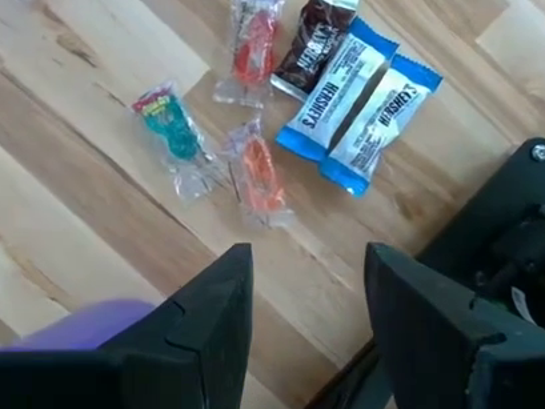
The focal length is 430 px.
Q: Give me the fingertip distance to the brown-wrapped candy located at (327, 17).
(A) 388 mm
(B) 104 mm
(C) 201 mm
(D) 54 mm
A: C
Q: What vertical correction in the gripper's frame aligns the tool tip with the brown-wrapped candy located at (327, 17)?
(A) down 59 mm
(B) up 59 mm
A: B
